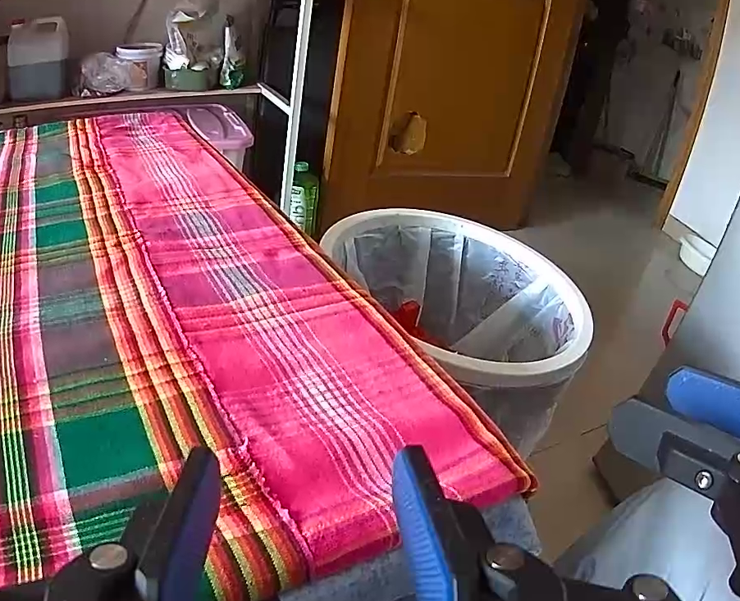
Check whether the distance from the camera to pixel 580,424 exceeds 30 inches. yes
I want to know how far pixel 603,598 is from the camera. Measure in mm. about 70 millimetres
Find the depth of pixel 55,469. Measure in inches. about 6.0 inches
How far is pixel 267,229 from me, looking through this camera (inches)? about 13.3 inches
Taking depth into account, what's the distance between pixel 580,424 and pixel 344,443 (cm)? about 94.8 centimetres
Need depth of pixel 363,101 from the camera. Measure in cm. about 120.7 centimetres
